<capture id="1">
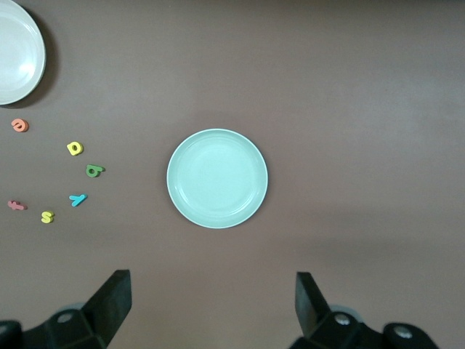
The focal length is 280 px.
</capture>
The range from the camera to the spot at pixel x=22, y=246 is 60.3 centimeters.
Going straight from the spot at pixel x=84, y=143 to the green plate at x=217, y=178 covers 28.4 centimeters.
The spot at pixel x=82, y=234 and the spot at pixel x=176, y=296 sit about 24.2 centimeters from each other.
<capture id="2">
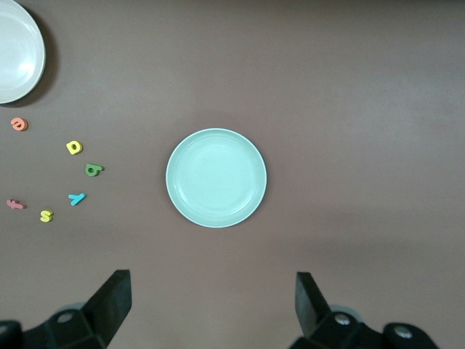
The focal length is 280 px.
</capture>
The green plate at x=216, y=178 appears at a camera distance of 57.7 centimeters.
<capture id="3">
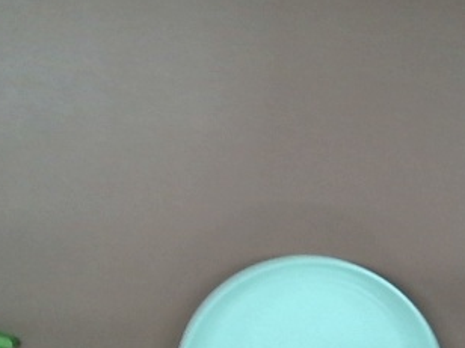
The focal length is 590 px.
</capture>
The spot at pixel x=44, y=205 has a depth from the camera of 47.2 centimeters.
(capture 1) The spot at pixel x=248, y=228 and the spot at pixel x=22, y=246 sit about 49.1 centimeters from each other.
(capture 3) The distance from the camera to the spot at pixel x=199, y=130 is 45.2 centimeters.
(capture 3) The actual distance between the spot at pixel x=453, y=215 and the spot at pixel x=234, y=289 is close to 17.2 centimeters.
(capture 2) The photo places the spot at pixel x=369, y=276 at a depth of 60.8 centimeters.
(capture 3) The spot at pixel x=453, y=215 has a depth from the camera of 42.2 centimeters.
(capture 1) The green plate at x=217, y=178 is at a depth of 57.5 centimeters.
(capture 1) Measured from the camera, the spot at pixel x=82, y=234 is 59.8 centimeters away.
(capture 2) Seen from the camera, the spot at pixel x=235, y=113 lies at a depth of 56.5 centimeters.
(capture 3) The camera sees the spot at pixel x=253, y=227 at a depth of 44.6 centimeters.
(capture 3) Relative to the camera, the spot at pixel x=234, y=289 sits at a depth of 42.7 centimeters.
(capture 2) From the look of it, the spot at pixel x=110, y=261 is 60.6 centimeters from the camera.
